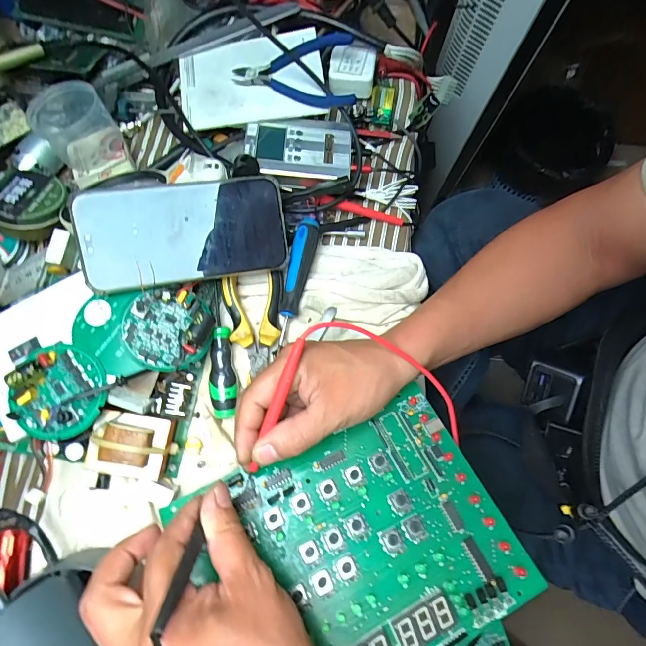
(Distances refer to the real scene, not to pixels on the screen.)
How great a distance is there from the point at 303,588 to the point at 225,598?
0.240 feet

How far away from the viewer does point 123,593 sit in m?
0.21

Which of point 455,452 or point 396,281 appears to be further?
point 396,281

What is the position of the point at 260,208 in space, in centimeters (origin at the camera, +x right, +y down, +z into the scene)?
(-5.3, -9.6, 33.0)

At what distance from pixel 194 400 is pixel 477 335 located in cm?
25.3

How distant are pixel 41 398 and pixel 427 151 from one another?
0.72 m

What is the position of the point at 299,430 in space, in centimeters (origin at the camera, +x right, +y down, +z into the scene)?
(-1.6, 7.2, 26.4)

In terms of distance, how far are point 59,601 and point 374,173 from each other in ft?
1.42

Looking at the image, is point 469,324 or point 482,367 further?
point 482,367

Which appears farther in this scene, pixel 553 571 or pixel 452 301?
pixel 553 571

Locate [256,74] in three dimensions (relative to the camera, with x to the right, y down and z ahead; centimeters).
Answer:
(-6.3, -23.6, 37.1)

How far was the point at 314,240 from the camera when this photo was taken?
35.6cm

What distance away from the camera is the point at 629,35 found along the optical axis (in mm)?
956

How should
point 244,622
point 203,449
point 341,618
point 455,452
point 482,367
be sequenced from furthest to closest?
point 482,367
point 203,449
point 455,452
point 341,618
point 244,622

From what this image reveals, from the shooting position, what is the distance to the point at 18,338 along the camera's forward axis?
308 millimetres

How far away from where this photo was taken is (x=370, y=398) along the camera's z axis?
0.919ft

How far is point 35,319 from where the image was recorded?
0.31 meters

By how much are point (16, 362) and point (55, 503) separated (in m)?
0.12

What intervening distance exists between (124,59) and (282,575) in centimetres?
47.8

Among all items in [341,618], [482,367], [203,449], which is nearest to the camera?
[341,618]

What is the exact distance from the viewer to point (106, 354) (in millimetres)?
308

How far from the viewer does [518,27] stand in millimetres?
548

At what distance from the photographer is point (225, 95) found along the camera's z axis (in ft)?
1.21
